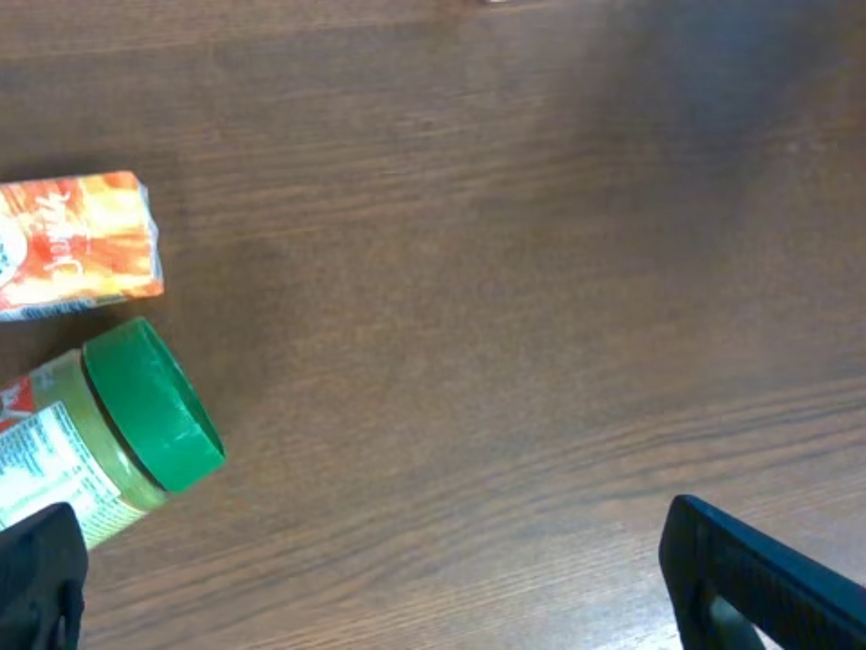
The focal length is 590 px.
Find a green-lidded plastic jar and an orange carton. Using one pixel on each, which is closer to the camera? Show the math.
Green-lidded plastic jar: at (92, 436), depth ~ 19.0 cm
Orange carton: at (56, 237), depth ~ 23.8 cm
Comparison: 19.0 < 23.8
Answer: green-lidded plastic jar
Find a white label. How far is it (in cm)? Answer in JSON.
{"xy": [33, 468], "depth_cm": 18.5}
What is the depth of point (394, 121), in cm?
30.0
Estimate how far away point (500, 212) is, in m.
0.302
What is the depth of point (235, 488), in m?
0.258
